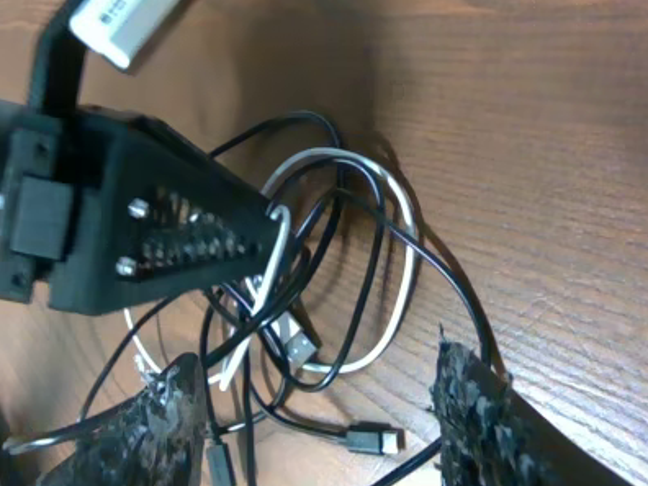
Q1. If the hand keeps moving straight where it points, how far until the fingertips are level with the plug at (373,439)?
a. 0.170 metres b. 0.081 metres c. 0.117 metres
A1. b

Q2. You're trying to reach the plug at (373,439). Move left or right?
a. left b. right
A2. b

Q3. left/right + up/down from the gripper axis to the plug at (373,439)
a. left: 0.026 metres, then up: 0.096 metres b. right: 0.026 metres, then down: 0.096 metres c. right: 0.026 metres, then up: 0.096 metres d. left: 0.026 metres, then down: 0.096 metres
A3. b

